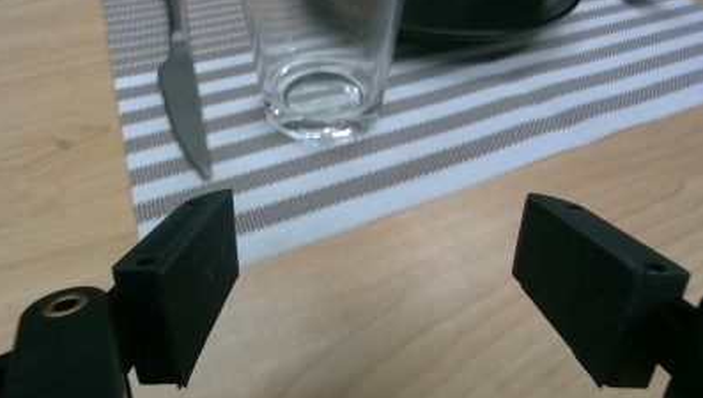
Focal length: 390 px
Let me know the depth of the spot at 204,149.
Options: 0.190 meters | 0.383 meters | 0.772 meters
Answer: 0.190 meters
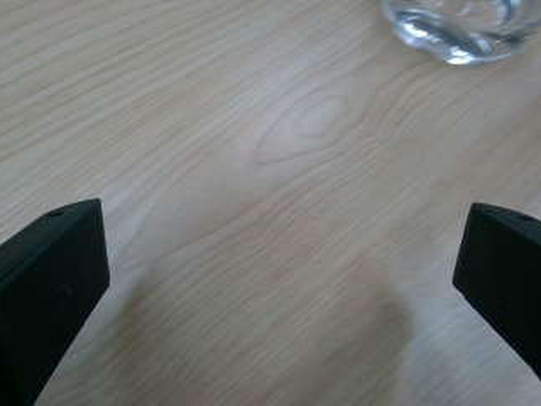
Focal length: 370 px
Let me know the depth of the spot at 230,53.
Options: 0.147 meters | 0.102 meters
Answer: 0.147 meters
